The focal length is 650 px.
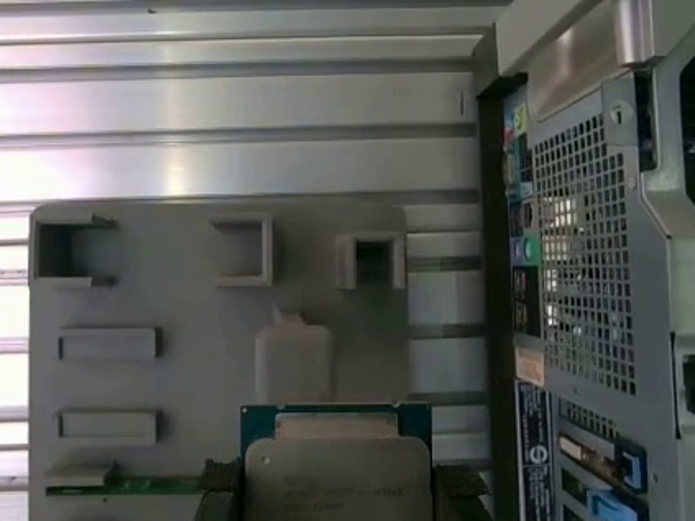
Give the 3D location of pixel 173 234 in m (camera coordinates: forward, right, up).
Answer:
(0.370, -0.101, 0.015)

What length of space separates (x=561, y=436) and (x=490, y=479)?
0.189 feet

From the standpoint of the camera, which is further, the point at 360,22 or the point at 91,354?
the point at 360,22

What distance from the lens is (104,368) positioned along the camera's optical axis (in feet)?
1.19

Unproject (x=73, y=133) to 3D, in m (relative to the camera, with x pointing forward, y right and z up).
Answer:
(0.371, -0.162, 0.075)

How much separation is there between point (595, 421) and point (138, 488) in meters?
0.24

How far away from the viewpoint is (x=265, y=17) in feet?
1.26

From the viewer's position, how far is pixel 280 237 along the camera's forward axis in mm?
376

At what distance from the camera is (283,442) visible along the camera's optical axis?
0.14 m

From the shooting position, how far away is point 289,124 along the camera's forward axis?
15.09 inches

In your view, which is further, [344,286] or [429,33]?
[429,33]

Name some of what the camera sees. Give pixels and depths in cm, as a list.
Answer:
- cpu (337,516): 14.5 cm

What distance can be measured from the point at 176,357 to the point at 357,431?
242 mm

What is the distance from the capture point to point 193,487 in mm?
356

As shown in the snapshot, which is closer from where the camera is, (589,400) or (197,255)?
(589,400)

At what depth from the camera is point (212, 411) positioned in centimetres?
37.1

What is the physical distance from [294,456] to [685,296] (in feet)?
0.50

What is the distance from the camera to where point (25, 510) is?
36.6cm
